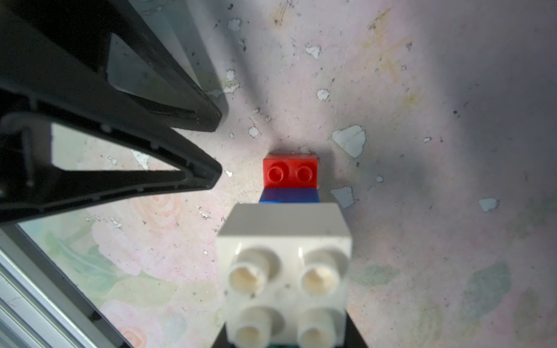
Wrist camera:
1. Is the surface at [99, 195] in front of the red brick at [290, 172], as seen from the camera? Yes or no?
yes
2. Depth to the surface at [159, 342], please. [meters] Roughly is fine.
approximately 0.19 meters
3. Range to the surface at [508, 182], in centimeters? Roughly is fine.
approximately 14 centimeters
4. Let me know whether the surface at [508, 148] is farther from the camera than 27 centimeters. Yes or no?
no
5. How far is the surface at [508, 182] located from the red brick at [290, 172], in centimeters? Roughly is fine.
approximately 14 centimeters
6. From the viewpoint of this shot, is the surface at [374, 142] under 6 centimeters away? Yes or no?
no
